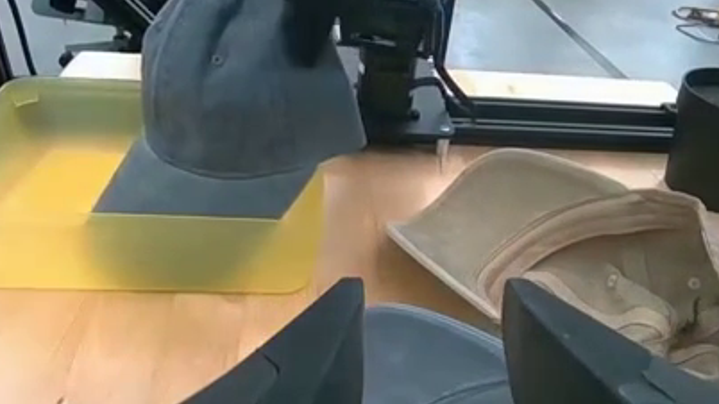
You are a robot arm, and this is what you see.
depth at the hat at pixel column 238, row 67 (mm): 343
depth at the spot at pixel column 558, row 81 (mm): 714
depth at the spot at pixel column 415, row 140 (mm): 560
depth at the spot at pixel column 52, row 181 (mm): 480
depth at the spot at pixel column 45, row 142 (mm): 505
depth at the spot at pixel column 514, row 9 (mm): 3630
